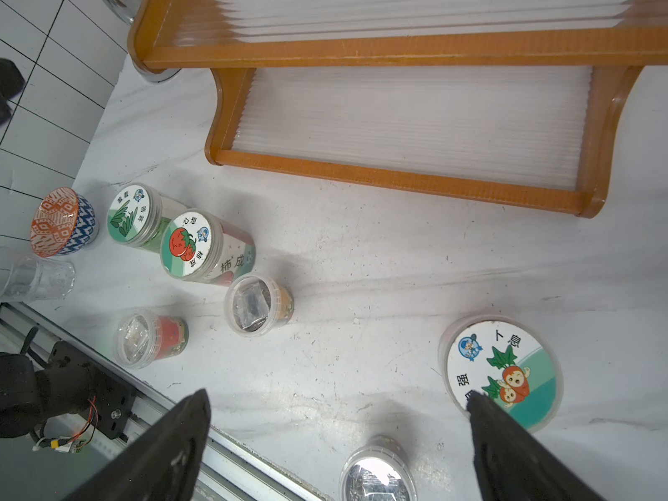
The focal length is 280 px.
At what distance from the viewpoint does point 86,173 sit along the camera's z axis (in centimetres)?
56.8

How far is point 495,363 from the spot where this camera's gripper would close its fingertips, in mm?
177

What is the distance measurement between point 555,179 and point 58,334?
0.784 metres

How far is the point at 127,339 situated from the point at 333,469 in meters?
0.301

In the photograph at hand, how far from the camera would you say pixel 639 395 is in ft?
0.824

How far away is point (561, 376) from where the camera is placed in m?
0.202

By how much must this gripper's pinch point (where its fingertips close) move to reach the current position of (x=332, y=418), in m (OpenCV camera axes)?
(-0.002, 0.133, 0.234)

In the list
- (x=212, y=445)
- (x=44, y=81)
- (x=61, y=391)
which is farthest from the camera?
(x=44, y=81)

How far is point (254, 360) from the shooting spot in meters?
0.375

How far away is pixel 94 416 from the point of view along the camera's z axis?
421 mm

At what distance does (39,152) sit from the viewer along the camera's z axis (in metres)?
0.569

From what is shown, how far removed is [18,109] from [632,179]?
0.948 metres

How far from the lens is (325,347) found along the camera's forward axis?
1.145 feet

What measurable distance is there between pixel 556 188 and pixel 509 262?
91 millimetres

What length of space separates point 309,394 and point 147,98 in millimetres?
598

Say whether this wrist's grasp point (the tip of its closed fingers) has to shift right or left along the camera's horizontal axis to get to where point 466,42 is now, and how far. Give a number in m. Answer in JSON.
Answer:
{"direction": "right", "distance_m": 0.096}

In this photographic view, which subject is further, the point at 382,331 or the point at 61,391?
the point at 61,391

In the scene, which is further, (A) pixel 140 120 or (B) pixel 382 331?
(A) pixel 140 120

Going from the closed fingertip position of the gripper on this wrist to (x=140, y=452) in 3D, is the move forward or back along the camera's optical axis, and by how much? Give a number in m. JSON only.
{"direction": "back", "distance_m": 0.027}

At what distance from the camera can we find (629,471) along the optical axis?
244 mm

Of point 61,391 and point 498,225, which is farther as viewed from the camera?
point 61,391

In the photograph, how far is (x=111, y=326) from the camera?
18.25 inches

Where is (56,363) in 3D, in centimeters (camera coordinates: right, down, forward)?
(-45.4, 17.2, 46.1)

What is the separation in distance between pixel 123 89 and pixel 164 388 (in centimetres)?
56.3

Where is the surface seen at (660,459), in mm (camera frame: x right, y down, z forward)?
(282, 169, 239)

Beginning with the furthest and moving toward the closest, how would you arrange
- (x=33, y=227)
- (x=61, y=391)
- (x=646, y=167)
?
1. (x=33, y=227)
2. (x=61, y=391)
3. (x=646, y=167)

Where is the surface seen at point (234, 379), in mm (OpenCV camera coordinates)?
(-134, 162, 378)
